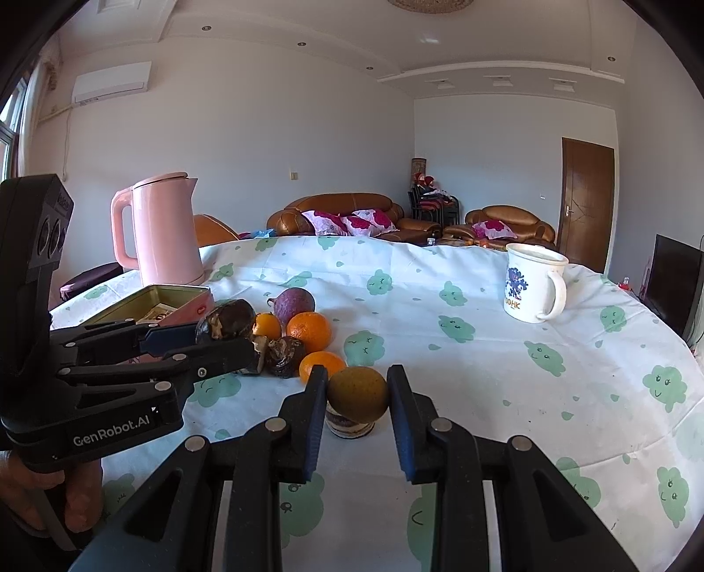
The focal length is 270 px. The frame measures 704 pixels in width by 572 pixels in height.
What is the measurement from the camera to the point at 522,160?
3.057 metres

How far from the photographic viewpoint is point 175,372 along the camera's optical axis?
0.314 ft

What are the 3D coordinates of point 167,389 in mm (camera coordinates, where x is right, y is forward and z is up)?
(-68, 78, -31)

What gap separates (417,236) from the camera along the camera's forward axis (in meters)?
3.129

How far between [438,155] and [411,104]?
44.01 inches

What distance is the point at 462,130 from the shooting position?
3500 millimetres

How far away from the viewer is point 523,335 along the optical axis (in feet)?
0.959

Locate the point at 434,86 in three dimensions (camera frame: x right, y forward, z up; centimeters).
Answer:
(125.4, 311.7, 344.5)

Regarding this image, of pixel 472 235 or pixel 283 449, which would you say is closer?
pixel 283 449

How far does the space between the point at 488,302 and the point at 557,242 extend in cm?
400.1

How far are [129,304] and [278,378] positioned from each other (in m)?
0.287

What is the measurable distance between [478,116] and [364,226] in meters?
2.886

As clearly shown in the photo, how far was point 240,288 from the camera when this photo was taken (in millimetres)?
444

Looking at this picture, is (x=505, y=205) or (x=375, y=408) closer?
(x=375, y=408)

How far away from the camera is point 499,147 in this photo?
3.217 m

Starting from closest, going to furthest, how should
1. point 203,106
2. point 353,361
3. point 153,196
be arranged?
point 353,361 → point 153,196 → point 203,106

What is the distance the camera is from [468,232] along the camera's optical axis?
3.149m

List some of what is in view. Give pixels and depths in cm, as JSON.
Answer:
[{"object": "small olive-yellow round fruit", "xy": [357, 394], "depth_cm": 10.5}]
